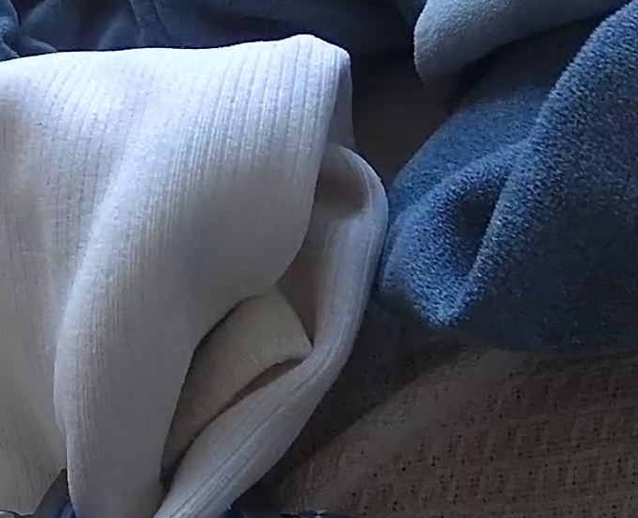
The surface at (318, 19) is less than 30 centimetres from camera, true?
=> yes
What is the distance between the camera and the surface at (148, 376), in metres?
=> 0.106 metres
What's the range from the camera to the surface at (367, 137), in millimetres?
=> 188 millimetres
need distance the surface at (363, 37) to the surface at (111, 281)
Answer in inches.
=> 4.4 inches
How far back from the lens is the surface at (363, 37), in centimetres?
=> 18.3 centimetres
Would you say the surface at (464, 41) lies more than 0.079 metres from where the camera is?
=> yes
